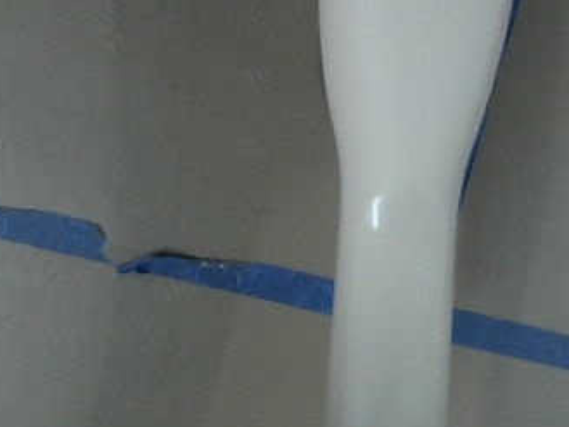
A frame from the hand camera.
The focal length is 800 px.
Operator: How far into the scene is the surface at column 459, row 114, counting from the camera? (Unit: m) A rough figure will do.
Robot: 0.15 m.
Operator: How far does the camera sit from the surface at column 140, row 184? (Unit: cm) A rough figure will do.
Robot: 21 cm.
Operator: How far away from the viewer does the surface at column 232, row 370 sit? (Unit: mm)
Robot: 218 mm.
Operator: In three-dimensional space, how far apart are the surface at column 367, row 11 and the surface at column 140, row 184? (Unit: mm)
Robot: 86 mm.
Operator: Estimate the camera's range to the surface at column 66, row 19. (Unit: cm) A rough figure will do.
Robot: 20 cm.
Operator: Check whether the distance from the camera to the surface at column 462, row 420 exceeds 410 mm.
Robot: No.
